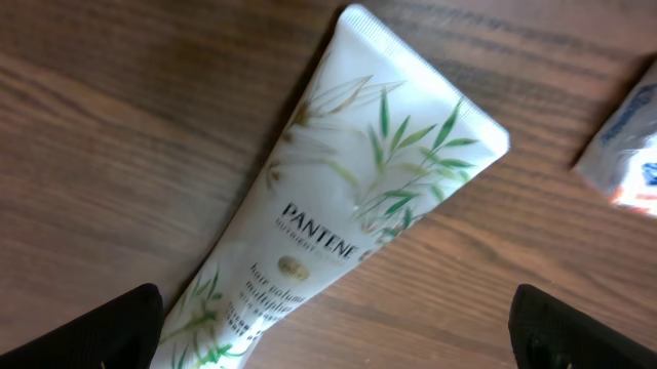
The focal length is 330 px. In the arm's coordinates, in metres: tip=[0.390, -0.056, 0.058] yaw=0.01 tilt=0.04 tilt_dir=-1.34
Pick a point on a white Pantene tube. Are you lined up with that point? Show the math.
White Pantene tube: pixel (388, 139)
Spot straight below the gripper: (326, 240)
Offset right in the picture ≈ 0.021 m
Offset up in the picture ≈ 0.034 m
Picture right, in the arm's axes = (cos(yaw), sin(yaw)) = (cos(0.01), sin(0.01)) = (1.000, 0.010)
Picture up, in the arm's axes = (-sin(yaw), cos(yaw)) = (-0.010, 1.000)
Move = offset right × picture right + offset up × picture up = 0.021 × (1.000, 0.010) + 0.034 × (-0.010, 1.000) = (0.021, 0.034) m
Target = tip + move = (0.390, -0.056) + (0.021, 0.034) = (0.411, -0.022) m
Distance to move = √(0.021² + 0.034²) = 0.040 m
Lined up (within 0.02 m)? 0.040 ≥ 0.02, so no
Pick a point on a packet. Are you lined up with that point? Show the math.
Packet: pixel (617, 164)
Spot straight below the gripper: (326, 240)
Offset right in the picture ≈ 0.109 m
Offset up in the picture ≈ 0.024 m
Picture right, in the arm's axes = (cos(yaw), sin(yaw)) = (cos(0.01), sin(0.01)) = (1.000, 0.010)
Picture up, in the arm's axes = (-sin(yaw), cos(yaw)) = (-0.010, 1.000)
Move = offset right × picture right + offset up × picture up = 0.109 × (1.000, 0.010) + 0.024 × (-0.010, 1.000) = (0.109, 0.025) m
Target = tip + move = (0.390, -0.056) + (0.109, 0.025) = (0.499, -0.031) m
Distance to move = √(0.109² + 0.025²) = 0.112 m
Lined up (within 0.02 m)? 0.112 ≥ 0.02, so no
